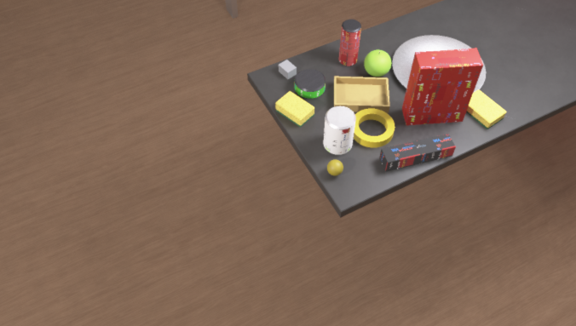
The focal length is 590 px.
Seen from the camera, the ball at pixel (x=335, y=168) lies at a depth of 141cm.
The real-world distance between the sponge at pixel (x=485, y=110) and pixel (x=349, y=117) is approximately 39cm.
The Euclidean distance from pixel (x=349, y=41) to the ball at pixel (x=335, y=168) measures 39cm.
